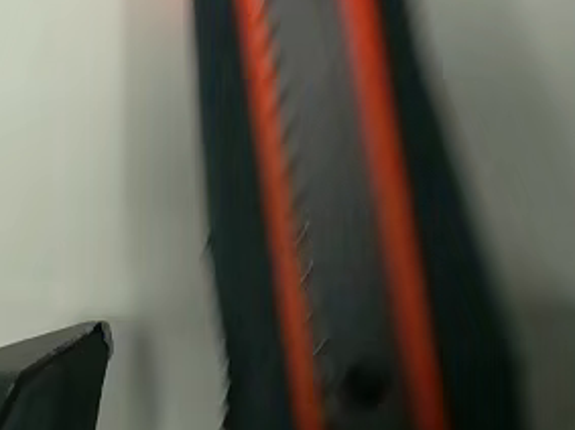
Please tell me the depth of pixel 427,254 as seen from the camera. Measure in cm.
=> about 9.7 centimeters
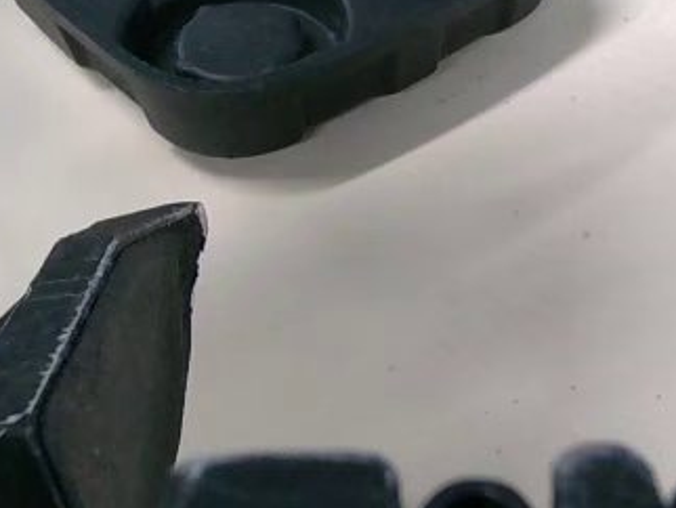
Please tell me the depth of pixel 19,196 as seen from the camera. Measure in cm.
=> about 20.9 centimeters
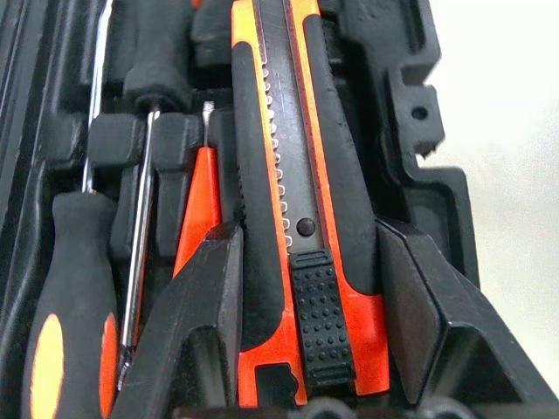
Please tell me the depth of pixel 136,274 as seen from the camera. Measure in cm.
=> about 10.4 centimeters
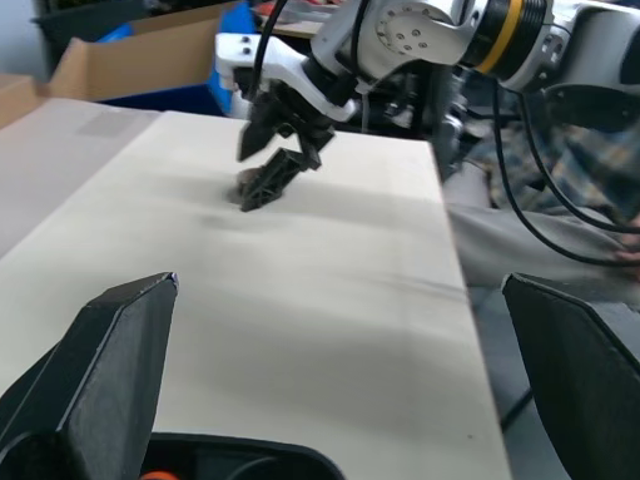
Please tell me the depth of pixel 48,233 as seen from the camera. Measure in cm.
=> about 43.1 centimeters
